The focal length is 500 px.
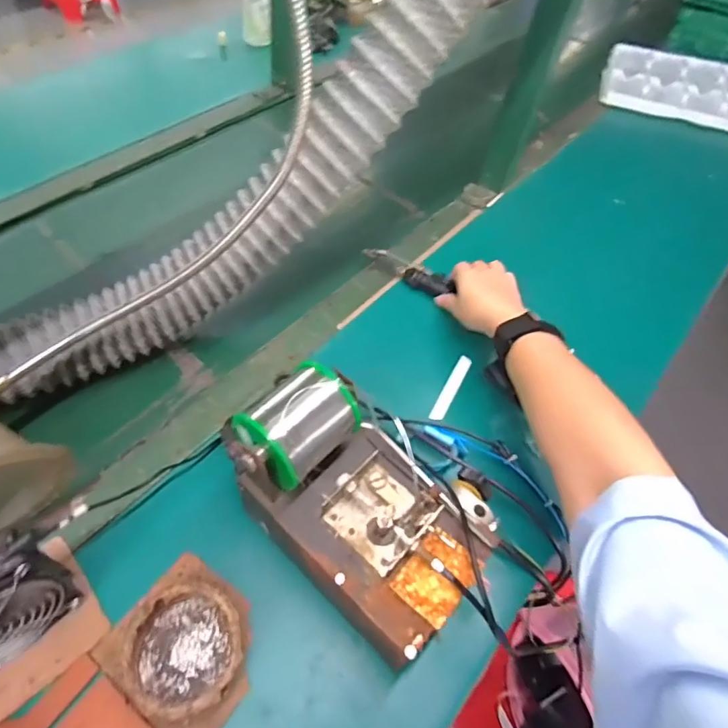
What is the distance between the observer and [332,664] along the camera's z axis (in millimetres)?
384

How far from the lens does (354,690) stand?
0.38m

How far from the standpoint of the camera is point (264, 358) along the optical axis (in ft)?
1.82

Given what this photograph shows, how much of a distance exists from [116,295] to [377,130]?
0.30 metres

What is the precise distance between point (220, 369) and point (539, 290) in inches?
21.83

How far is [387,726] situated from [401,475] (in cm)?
18.0

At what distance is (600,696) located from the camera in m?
0.28

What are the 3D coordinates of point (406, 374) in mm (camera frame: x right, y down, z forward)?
(43, 11, 567)

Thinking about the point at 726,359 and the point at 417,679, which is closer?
the point at 417,679

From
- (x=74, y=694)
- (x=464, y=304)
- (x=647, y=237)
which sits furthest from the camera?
(x=647, y=237)

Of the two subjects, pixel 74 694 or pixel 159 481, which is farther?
pixel 159 481

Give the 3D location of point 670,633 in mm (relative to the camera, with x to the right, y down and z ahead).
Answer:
(139, 124, 248)

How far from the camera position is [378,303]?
24.38 inches

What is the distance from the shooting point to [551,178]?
0.83 metres

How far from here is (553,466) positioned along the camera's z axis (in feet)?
1.34

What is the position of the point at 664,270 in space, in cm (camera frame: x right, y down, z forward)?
(40.4, -12.8, 72.5)

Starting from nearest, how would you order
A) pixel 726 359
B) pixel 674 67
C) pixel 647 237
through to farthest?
pixel 647 237 < pixel 674 67 < pixel 726 359

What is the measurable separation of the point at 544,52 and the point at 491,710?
795mm

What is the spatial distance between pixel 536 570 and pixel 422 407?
18.0 cm

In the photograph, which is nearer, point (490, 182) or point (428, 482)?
point (428, 482)

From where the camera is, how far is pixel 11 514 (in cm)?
39.8

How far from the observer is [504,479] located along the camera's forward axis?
1.599 ft

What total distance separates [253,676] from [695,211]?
82.2 centimetres
